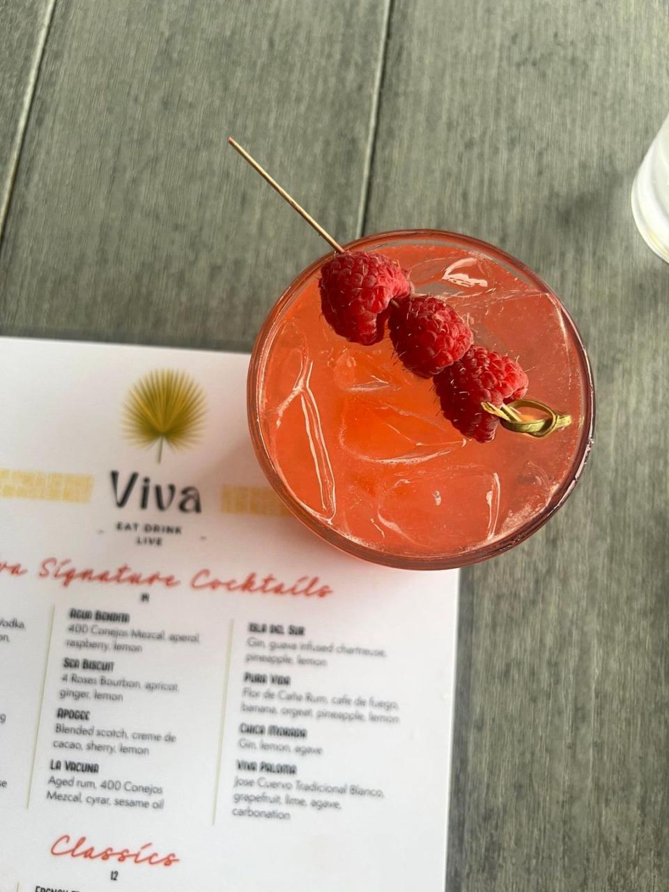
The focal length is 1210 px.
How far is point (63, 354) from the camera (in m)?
0.363
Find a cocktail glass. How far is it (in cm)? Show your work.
Location: (398, 424)
Edges: (258, 454), (588, 371)
Apparent size = √((588 − 258)² + (454 − 371)²) = 340 px
Real size ≈ 8.8 cm
Distance = focal length × real size / apparent size = 1210 × 8.8 / 340 = 31.3 cm
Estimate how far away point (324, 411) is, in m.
0.317
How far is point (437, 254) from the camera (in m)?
0.330
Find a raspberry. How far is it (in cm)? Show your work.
Location: (478, 390)
Edges: (452, 424), (505, 356)
Apparent size = √((505 − 452)² + (424 − 356)²) = 86 px
Real size ≈ 2.1 cm
Distance = focal length × real size / apparent size = 1210 × 2.1 / 86 = 29.5 cm
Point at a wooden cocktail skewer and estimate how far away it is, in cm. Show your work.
Location: (500, 412)
Edges: (228, 139), (546, 433)
Apparent size = √((546 − 228)² + (433 − 139)²) = 433 px
Real size ≈ 10.2 cm
Distance = focal length × real size / apparent size = 1210 × 10.2 / 433 = 28.5 cm
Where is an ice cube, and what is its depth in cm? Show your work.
Location: (306, 445)
Edges: (302, 354), (322, 518)
Apparent size = √((322 − 302)² + (518 − 354)²) = 165 px
Real size ≈ 4.3 cm
Distance = focal length × real size / apparent size = 1210 × 4.3 / 165 = 31.5 cm
